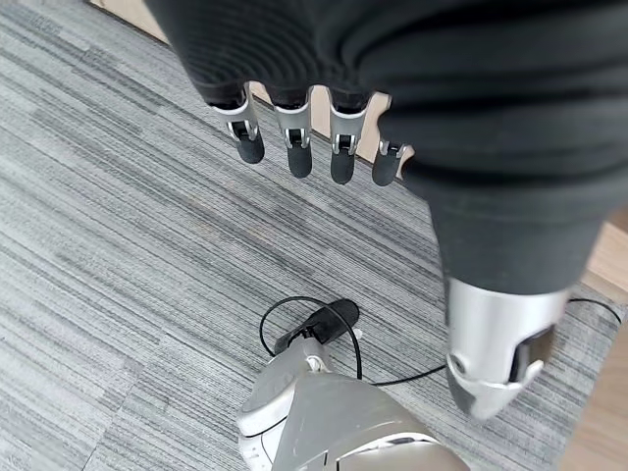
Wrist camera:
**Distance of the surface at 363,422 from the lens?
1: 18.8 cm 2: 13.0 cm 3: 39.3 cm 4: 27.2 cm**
1

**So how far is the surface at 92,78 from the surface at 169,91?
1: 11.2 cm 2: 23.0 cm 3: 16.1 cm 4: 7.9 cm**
3

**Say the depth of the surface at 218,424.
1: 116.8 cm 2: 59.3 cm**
2

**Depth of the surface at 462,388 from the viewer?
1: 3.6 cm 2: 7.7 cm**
2

